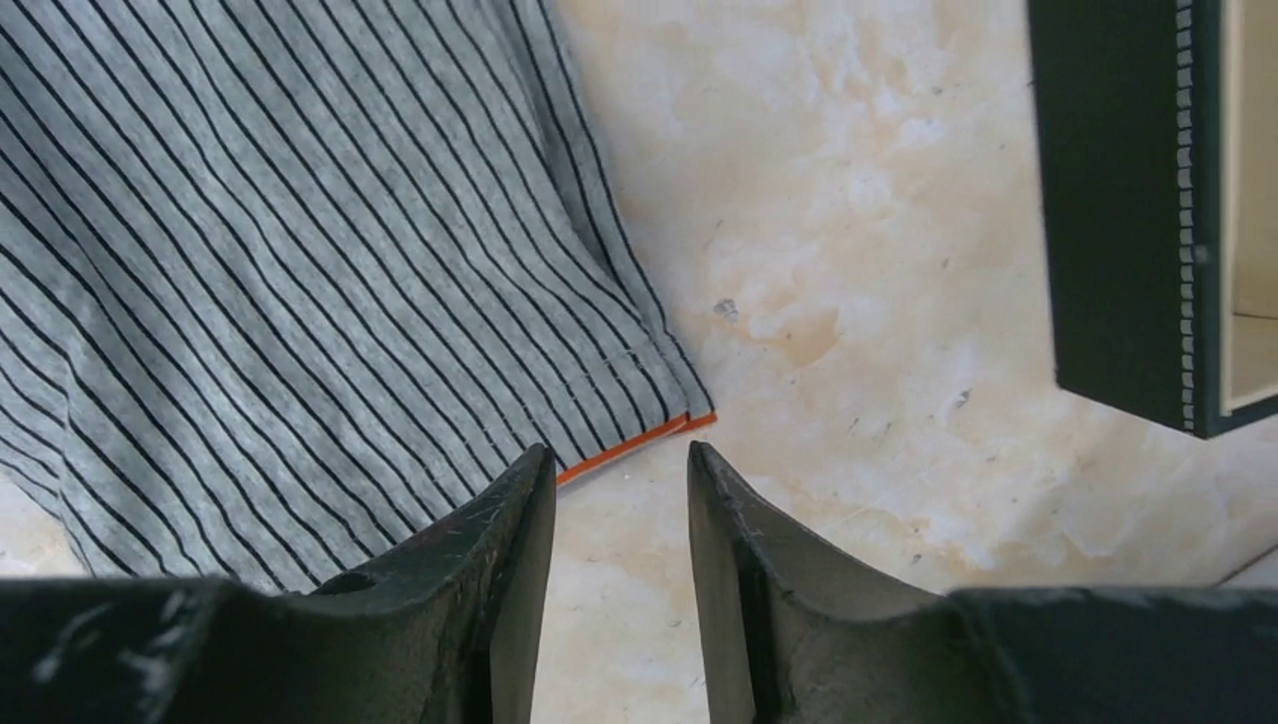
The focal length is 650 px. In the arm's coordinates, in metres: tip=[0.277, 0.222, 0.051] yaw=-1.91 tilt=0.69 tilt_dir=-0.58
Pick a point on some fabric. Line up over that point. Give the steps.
Fabric: pixel (330, 302)
Going straight down, the gripper lands at: (599, 413)
Gap right in the picture ~ -0.069 m
Gap up in the picture ~ 0.032 m
Picture right, in the arm's axes = (cos(yaw), sin(yaw)) = (cos(-1.91), sin(-1.91)) = (-0.333, -0.943)
Picture up, in the arm's axes = (-sin(yaw), cos(yaw)) = (0.943, -0.333)
Move = gap right * picture right + gap up * picture up = -0.069 * (-0.333, -0.943) + 0.032 * (0.943, -0.333) = (0.053, 0.054) m
Target = tip + move = (0.277, 0.222) + (0.053, 0.054) = (0.330, 0.276) m
Length of the move = sqrt(0.053**2 + 0.054**2) = 0.076 m
Lined up before the move (within 0.02 m)? 0.076 >= 0.02, so no
